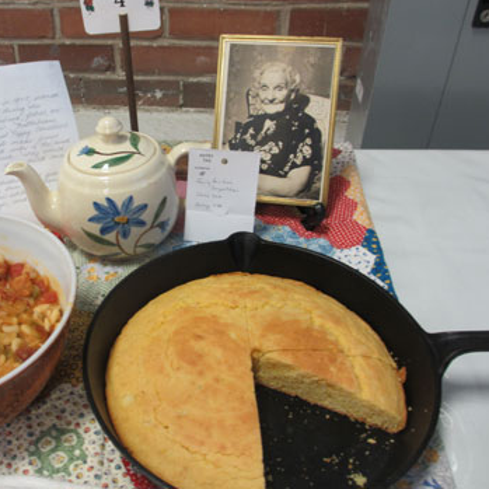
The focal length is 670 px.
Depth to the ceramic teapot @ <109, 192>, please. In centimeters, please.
65.5
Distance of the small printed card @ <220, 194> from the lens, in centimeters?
71.9
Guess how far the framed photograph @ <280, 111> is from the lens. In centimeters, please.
74.0
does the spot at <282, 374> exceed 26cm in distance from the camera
Yes
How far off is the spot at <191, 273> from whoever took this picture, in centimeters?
68.5
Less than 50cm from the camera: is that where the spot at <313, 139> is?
No
